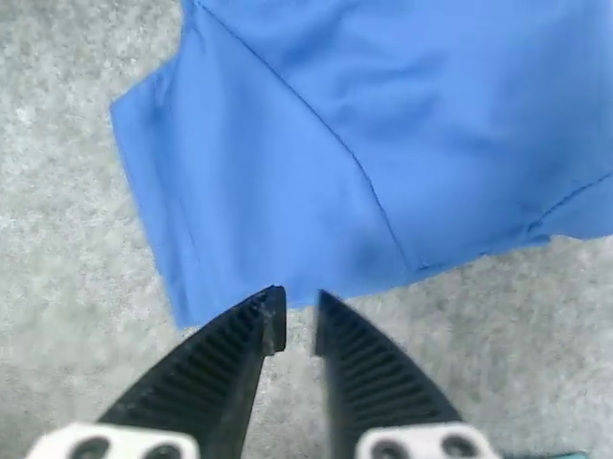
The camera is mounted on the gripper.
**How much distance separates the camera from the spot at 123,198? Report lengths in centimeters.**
Roughly 18.7 cm from the viewpoint.

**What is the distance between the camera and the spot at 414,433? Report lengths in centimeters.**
Its depth is about 7.5 cm.

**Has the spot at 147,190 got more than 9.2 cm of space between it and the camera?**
yes

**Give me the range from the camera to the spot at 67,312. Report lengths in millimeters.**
The depth is 203 mm.

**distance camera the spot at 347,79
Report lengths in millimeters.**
Somewhere near 178 mm.

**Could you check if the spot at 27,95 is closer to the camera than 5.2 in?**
no

